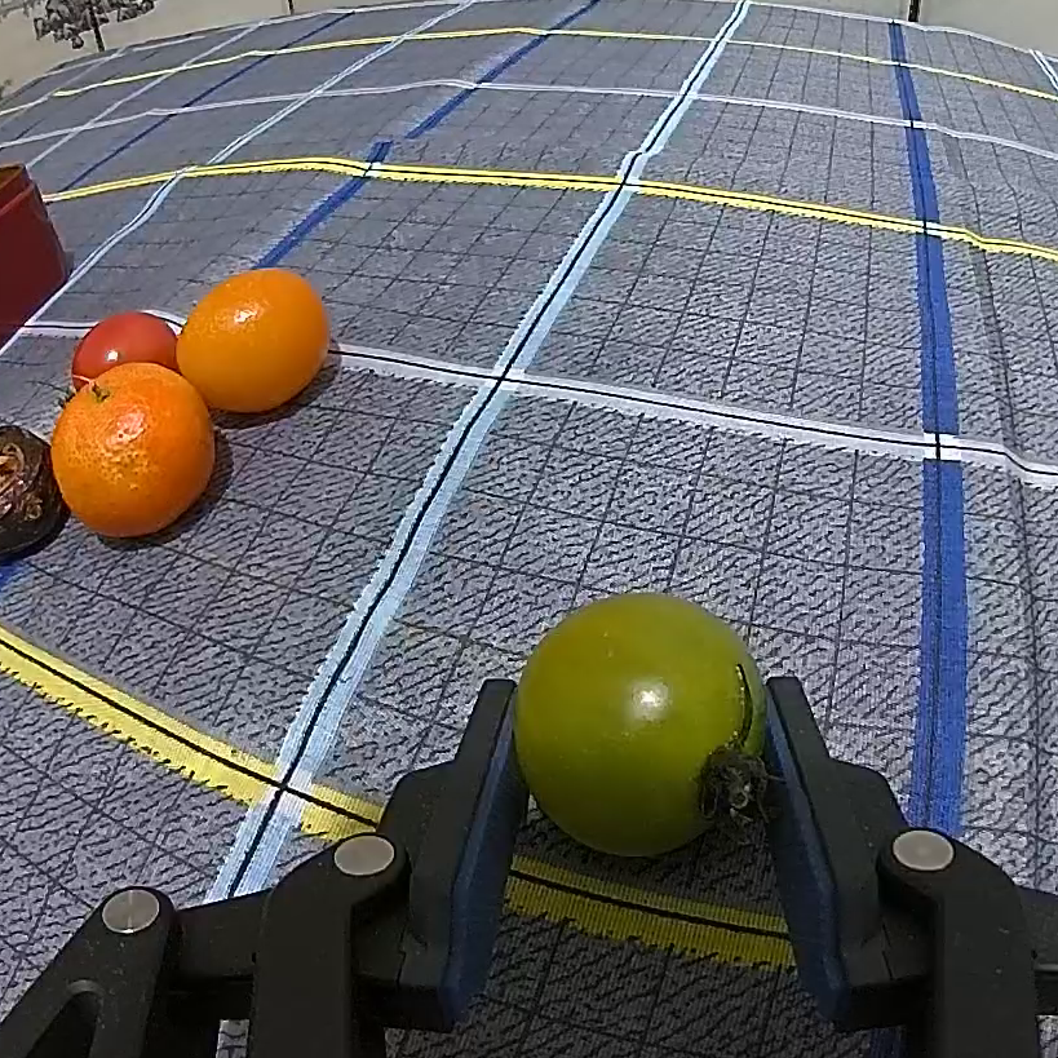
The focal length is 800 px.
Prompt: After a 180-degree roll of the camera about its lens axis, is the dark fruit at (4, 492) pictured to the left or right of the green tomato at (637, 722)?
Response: Right.

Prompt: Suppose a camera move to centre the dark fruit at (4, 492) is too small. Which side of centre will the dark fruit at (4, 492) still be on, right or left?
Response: Left.

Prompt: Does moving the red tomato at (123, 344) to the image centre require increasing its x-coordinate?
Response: Yes.

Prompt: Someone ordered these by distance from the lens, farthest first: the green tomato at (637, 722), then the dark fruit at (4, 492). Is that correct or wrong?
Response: Wrong.

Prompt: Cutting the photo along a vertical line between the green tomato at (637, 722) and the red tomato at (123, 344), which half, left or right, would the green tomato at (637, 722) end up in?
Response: Right.

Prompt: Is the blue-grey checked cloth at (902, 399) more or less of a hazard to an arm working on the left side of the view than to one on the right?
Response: Less.

